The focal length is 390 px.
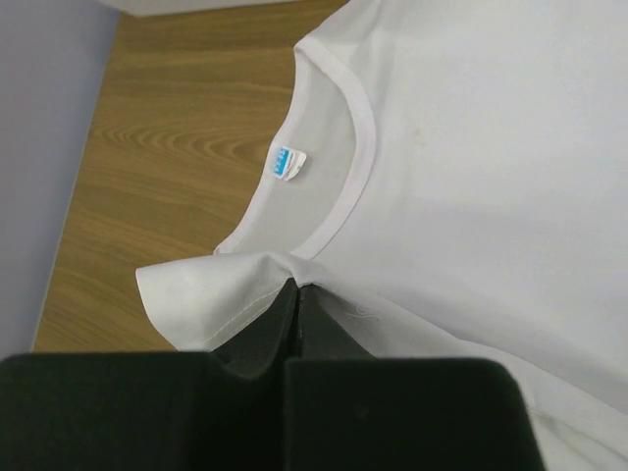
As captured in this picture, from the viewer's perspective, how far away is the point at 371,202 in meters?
0.273

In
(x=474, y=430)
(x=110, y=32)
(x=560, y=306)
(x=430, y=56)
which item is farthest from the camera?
(x=110, y=32)

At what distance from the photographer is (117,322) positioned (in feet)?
1.253

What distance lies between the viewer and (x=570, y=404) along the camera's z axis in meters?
0.203

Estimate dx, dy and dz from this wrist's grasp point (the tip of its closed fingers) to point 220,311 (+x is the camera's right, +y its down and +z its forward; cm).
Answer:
(-3.3, 1.0, 0.8)

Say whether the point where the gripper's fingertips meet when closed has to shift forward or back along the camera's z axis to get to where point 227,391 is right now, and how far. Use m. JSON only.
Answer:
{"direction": "back", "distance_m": 0.107}

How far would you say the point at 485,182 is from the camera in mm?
240

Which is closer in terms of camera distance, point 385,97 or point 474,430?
point 474,430

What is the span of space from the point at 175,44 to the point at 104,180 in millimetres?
162

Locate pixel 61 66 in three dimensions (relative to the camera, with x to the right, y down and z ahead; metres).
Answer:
(-0.302, -0.206, 0.449)

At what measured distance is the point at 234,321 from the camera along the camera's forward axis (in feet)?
0.528

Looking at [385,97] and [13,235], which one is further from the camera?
[13,235]

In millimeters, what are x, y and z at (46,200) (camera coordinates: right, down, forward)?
(-333, -49, 469)

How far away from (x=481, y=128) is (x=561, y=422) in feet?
0.580

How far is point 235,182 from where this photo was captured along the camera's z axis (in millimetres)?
331

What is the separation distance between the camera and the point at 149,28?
406mm

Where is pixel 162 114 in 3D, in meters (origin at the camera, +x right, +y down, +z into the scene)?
(-0.155, -0.126, 0.383)

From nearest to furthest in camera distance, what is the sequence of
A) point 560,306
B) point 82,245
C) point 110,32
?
point 560,306
point 82,245
point 110,32

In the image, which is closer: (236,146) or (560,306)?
(560,306)

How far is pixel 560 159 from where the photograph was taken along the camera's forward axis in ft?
0.731

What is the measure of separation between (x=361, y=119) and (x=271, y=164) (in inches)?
3.20

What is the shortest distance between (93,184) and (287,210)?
25.6 cm

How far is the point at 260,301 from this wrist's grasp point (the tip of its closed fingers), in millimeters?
19

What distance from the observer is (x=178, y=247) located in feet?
1.162

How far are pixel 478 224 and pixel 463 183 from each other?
28 millimetres

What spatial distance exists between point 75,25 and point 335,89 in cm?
36.6

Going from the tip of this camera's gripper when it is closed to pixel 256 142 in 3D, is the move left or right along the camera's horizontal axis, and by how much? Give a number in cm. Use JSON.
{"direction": "left", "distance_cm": 4.4}
